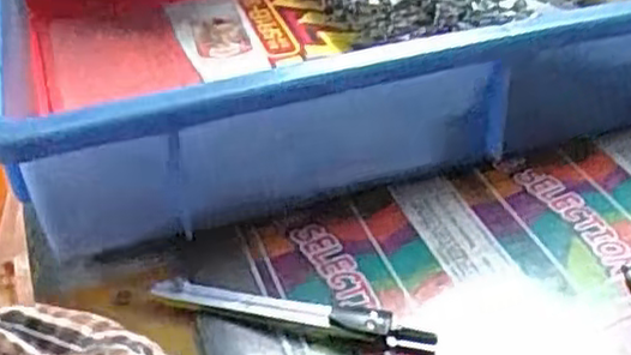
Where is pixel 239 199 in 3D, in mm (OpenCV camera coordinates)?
(-33, 10, 370)

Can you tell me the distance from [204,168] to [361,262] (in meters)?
0.077

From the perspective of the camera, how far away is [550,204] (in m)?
0.380

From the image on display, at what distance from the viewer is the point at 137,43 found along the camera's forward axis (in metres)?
0.524

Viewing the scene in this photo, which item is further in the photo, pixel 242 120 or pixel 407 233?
pixel 407 233

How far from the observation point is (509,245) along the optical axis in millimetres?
362

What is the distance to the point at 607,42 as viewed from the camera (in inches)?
14.63

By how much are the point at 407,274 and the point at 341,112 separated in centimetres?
7.4

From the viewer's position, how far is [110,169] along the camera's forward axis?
0.329 metres

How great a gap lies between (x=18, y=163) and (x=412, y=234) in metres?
0.167

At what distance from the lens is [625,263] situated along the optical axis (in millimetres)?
347

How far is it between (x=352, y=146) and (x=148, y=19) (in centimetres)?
22.6

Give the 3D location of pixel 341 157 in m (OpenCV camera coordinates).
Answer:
(0.012, -0.009, 0.372)

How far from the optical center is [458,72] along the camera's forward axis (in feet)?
1.160

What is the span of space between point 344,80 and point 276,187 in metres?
0.064

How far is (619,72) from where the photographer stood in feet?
1.279

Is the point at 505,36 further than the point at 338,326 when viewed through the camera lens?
Yes

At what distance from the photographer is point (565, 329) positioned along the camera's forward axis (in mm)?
319

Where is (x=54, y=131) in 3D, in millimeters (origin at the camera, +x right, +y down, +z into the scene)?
(-94, -17, 306)

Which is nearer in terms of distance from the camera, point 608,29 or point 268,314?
point 268,314

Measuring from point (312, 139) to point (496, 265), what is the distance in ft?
0.315
